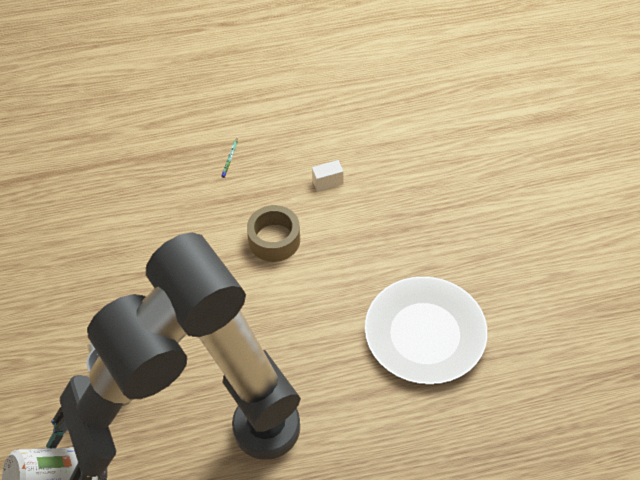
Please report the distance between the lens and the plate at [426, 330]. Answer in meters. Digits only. 1.72
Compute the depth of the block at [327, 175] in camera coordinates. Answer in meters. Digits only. 1.89
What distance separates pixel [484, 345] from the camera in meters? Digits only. 1.68
